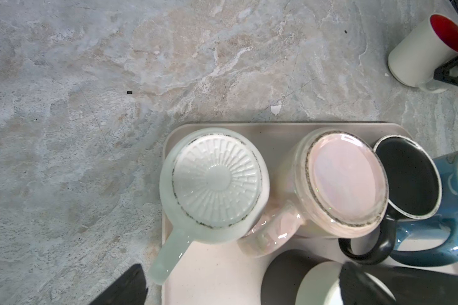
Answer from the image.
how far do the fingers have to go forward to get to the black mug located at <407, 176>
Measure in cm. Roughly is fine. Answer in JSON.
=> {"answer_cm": 11}
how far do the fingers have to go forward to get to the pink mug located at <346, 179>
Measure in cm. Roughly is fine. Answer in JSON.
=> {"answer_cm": 8}
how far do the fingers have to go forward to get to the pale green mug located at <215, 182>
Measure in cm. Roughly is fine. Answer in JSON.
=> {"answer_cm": 8}
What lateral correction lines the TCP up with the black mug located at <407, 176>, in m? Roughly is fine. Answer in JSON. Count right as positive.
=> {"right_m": 0.17}
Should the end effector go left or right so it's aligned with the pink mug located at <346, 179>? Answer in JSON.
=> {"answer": "right"}
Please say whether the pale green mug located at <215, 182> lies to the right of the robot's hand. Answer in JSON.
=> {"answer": false}
